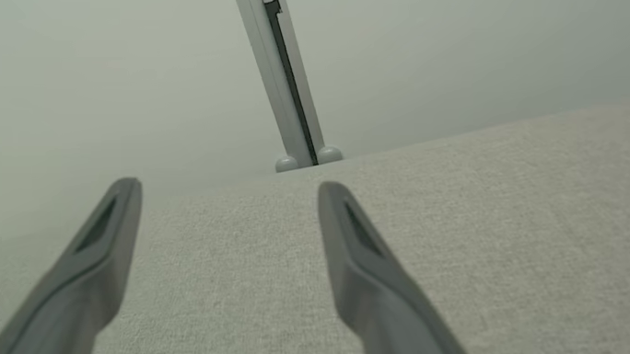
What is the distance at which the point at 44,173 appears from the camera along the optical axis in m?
0.766

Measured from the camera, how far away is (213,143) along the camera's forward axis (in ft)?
2.405

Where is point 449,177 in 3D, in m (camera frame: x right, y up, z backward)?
(0.100, 0.000, -0.363)

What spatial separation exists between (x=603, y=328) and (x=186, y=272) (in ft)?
0.807

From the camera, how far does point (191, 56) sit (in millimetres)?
660

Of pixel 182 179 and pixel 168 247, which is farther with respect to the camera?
pixel 182 179

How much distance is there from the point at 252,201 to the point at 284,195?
0.030m

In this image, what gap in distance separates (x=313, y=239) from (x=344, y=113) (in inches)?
16.07

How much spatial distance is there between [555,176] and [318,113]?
0.416 m

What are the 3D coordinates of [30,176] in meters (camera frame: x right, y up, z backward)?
(-0.534, 0.001, -0.771)

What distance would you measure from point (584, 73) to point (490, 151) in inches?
14.89

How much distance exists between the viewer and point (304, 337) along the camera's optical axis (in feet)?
0.820

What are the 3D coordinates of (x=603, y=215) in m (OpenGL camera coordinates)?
(0.166, -0.022, -0.290)

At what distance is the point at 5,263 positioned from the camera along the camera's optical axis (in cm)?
41.8

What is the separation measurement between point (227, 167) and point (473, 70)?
0.400 m

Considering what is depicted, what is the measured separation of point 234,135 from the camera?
2.382 feet

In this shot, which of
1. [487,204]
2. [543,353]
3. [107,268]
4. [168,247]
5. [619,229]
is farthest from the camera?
[168,247]

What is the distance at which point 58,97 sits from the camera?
0.692m

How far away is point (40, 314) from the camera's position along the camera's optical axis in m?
0.063

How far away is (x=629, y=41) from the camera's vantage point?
0.646m

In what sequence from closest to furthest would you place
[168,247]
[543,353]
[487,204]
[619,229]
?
1. [543,353]
2. [619,229]
3. [487,204]
4. [168,247]

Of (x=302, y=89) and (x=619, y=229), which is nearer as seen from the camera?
(x=619, y=229)

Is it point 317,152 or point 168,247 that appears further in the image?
point 317,152
